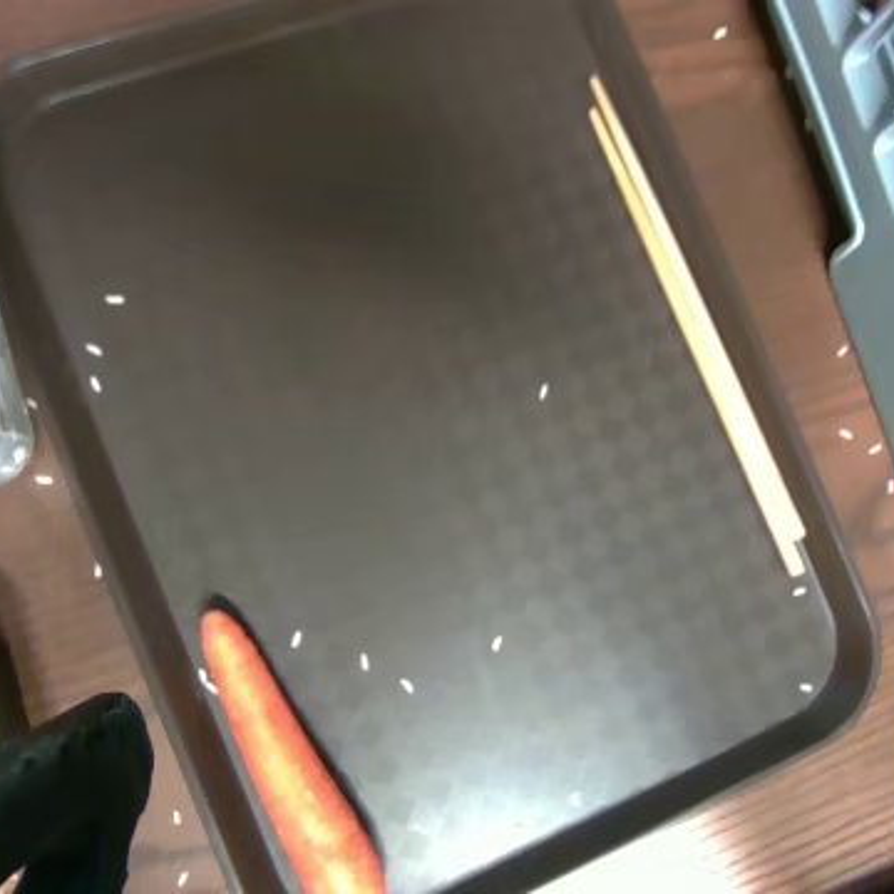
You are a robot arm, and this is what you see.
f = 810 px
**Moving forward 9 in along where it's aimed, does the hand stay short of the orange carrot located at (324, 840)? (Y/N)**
N

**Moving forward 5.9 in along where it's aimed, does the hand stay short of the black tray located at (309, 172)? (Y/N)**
Y

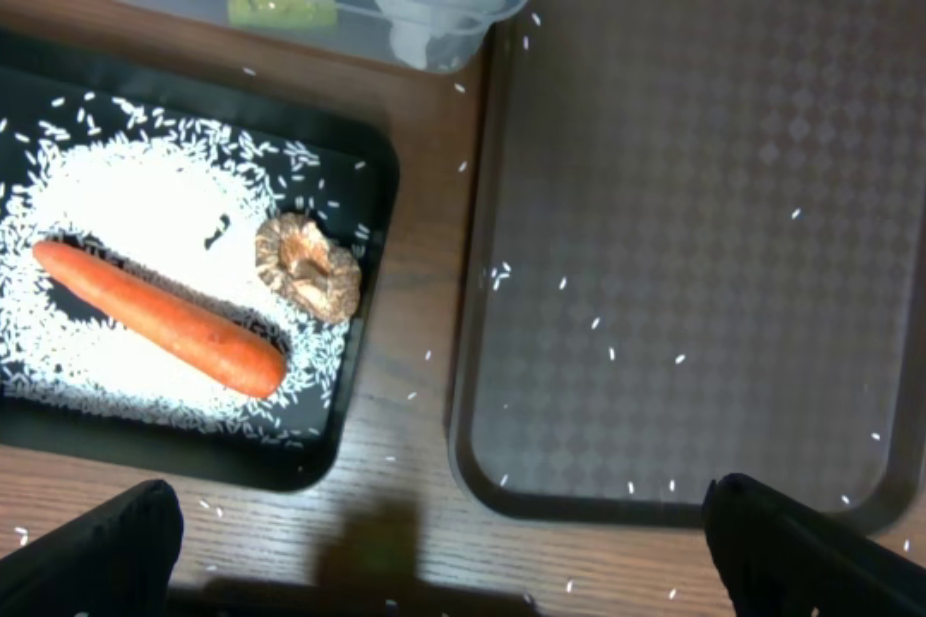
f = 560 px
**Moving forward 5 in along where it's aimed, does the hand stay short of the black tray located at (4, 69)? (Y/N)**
Y

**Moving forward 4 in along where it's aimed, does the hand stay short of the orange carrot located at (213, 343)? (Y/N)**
Y

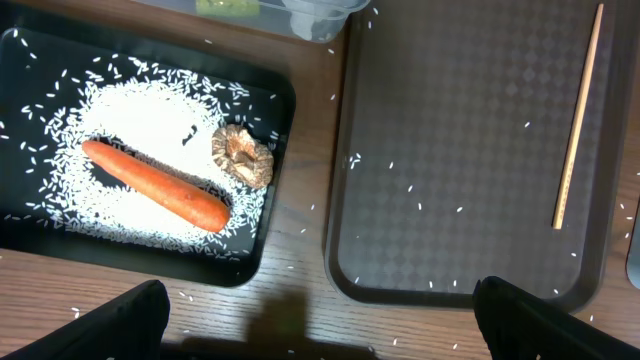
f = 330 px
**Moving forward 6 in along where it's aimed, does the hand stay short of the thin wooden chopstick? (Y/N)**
Y

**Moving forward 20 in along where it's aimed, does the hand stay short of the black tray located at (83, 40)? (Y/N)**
N

